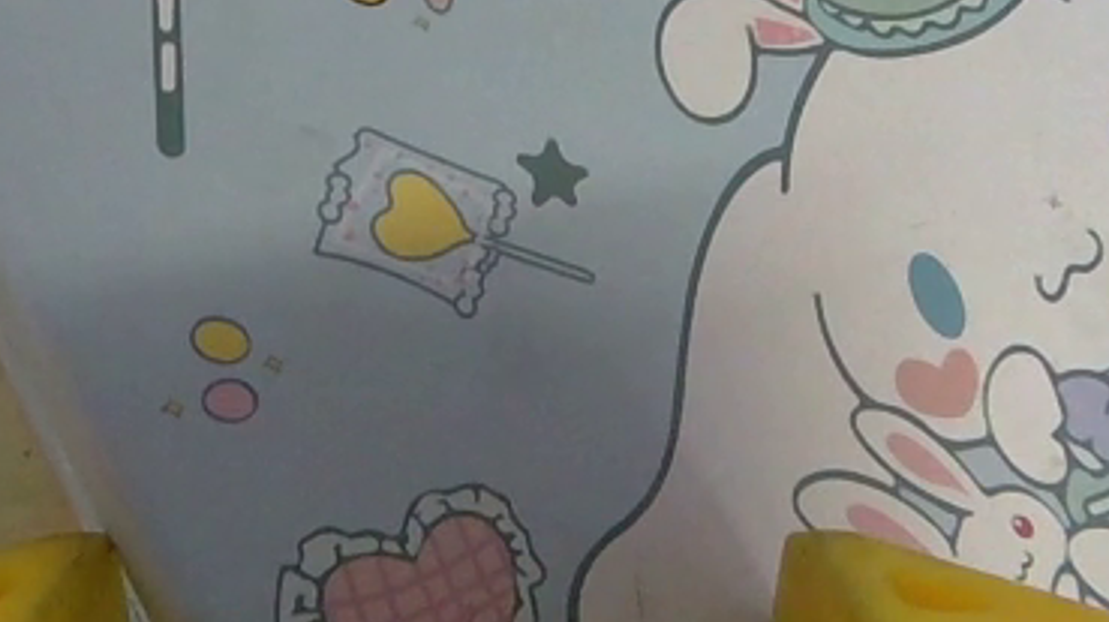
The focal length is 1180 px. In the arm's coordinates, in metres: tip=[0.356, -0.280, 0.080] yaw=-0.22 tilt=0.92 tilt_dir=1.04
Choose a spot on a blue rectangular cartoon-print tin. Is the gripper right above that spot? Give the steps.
Blue rectangular cartoon-print tin: at (602, 61)
Going straight down, the gripper lands at: (446, 521)
Gap right in the picture ≈ 0.011 m
Gap up in the picture ≈ 0.040 m
Picture right, in the arm's axes = (cos(yaw), sin(yaw)) = (cos(-0.22), sin(-0.22)) = (0.976, -0.218)
Picture up, in the arm's axes = (-sin(yaw), cos(yaw)) = (0.218, 0.976)
Move = gap right · picture right + gap up · picture up = 0.011 · (0.976, -0.218) + 0.040 · (0.218, 0.976) = (0.019, 0.037) m
Goal = tip + move = (0.356, -0.280) + (0.019, 0.037) = (0.375, -0.243) m
Length of the move = √(0.019² + 0.037²) = 0.042 m
Lined up (within 0.02 m)? 0.042 ≥ 0.02, so no
